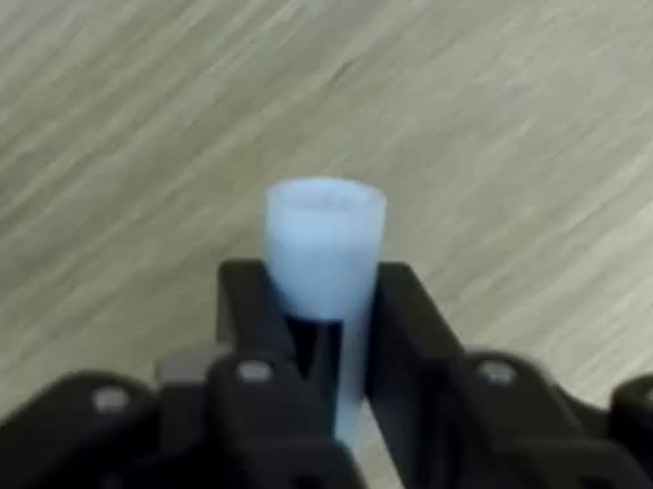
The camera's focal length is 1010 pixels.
How far is point (389,243) from where the picture was taken in inches? approximately 9.0 inches
I'd like the distance from the camera to point (557,202). Answer in inches. approximately 9.2 inches
So how far is point (389,243) from point (146,411) in inches? approximately 4.6 inches
Okay, point (162,261) versus point (146,411): which one's closer to the camera? point (146,411)
